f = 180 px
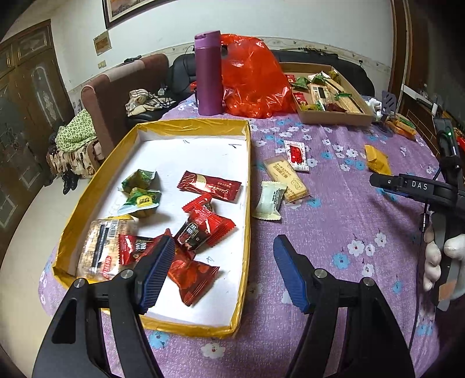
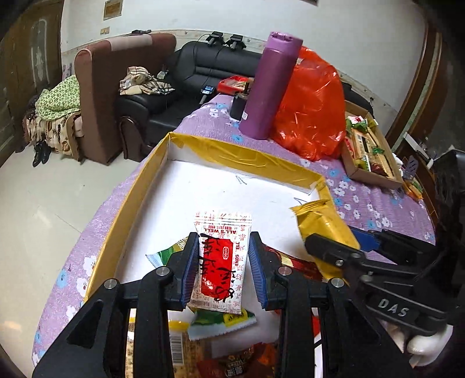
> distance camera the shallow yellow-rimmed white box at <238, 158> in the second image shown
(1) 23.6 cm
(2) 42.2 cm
(1)
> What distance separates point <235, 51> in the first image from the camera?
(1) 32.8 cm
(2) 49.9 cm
(1)
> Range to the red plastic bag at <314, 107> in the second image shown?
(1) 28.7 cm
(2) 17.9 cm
(1)
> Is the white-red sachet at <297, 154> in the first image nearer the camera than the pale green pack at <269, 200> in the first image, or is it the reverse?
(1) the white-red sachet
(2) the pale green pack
(2)
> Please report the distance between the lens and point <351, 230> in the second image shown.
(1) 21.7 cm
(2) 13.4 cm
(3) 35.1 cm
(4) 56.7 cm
(2)
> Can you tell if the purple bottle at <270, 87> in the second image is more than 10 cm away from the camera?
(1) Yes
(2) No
(1)
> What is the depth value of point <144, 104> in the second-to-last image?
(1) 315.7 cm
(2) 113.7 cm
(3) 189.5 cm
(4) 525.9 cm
(2)
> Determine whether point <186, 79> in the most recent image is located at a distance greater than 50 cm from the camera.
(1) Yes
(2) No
(1)
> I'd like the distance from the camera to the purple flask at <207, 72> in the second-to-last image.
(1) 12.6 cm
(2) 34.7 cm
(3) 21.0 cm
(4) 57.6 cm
(2)
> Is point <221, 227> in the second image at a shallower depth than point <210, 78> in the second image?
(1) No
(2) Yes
(2)
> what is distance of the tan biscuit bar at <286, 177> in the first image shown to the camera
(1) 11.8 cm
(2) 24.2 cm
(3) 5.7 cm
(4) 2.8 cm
(2)
